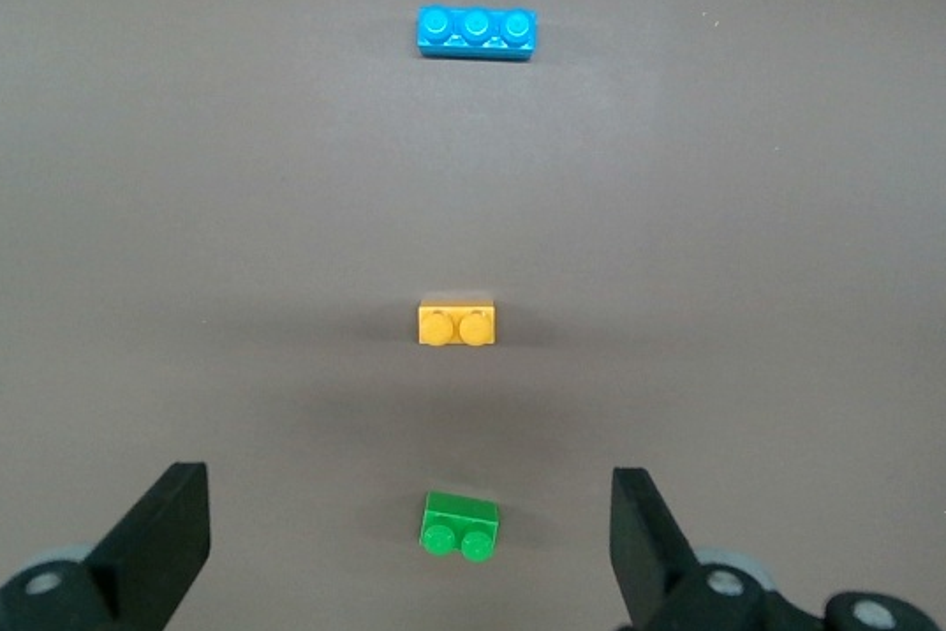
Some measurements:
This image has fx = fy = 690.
The real-world length of the blue brick @ [464, 34] comes to approximately 9.1 cm.
The span of the green brick @ [460, 524] from edge to edge is 6.0 cm.
The green brick @ [460, 524] has a depth from the camera of 56.6 cm.
